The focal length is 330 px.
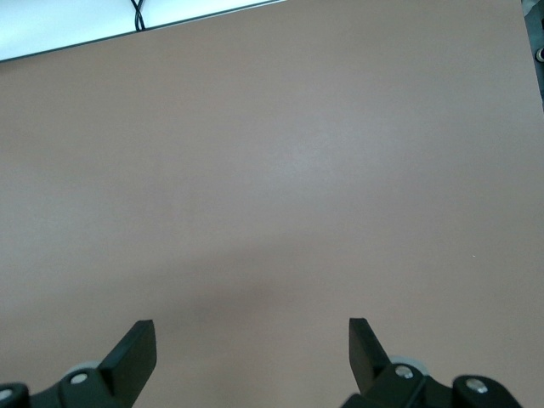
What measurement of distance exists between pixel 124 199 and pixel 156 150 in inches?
4.63

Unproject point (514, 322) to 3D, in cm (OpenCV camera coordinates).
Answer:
(48.5, 23.6, 65.7)

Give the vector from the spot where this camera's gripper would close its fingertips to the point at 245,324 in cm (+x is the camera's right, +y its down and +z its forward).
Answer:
(-4.8, 18.1, 50.1)

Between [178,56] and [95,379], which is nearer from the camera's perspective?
[95,379]

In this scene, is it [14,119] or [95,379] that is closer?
[95,379]

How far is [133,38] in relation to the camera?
25.51 inches

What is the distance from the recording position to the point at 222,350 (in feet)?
2.190

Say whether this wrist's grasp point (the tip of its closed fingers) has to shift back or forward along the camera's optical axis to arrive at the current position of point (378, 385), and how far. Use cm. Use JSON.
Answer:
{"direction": "back", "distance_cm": 6.3}

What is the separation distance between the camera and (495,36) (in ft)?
2.084

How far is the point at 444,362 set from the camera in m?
0.662

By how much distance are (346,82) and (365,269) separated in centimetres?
37.3

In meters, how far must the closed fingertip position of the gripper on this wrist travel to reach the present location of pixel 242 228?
0.497

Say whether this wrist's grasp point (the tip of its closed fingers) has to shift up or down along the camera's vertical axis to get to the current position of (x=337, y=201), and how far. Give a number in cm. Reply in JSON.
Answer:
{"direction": "up", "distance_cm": 6.7}

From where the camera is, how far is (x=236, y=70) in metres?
0.646

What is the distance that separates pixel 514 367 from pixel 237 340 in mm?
564

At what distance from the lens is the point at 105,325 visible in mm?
670

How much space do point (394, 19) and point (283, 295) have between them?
587mm

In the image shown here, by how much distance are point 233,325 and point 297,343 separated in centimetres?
13.6

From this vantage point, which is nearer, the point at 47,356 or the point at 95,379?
the point at 95,379

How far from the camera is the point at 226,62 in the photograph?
646mm

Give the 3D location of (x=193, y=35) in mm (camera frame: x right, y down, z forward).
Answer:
(-160, -336, 645)

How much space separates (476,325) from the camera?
0.658 meters

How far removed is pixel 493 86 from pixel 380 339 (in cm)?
55.0

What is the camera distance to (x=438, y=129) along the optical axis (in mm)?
644

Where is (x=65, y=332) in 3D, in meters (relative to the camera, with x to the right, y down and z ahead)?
(-0.430, 0.263, 0.672)
